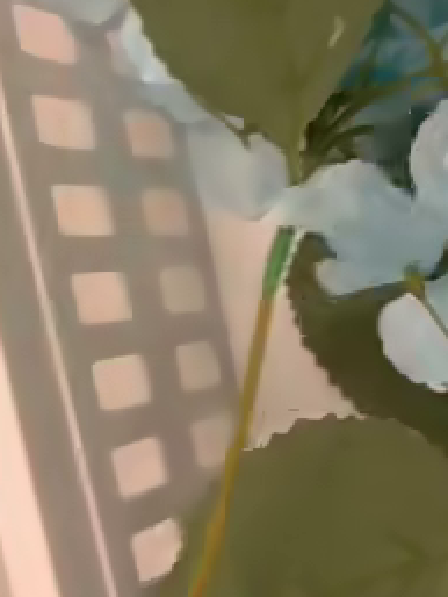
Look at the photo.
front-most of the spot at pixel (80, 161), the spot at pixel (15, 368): spot at pixel (15, 368)
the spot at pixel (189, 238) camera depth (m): 0.317
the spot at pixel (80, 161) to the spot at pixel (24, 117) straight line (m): 0.022
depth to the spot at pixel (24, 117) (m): 0.262
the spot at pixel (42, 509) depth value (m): 0.235
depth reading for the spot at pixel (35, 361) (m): 0.244
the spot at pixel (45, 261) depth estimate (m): 0.255
